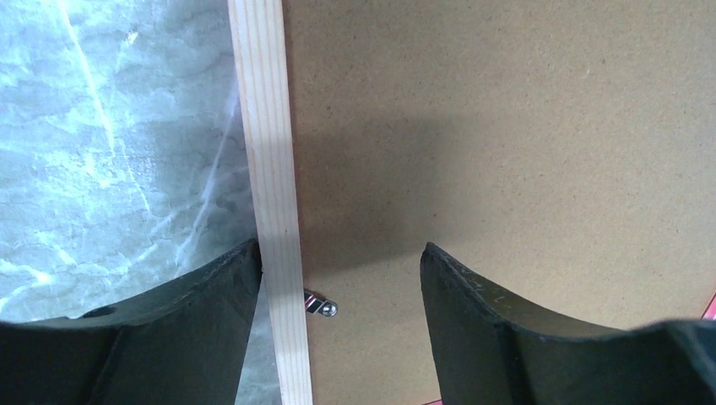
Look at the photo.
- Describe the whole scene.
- Two black gripper fingers reach in from the bottom of the view, with a small shiny metal piece between them. A pale wooden strip runs from top to bottom, separating a grey marbled surface on the left from a flat brown panel on the right. Bits of pinkish red show near the lower right edge.
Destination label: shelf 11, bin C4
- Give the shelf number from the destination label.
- The shelf number is 11.
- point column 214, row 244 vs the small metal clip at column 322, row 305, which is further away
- the small metal clip at column 322, row 305
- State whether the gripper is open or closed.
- The gripper is open.
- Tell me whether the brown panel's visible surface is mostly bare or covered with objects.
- The brown panel's visible surface is mostly bare.
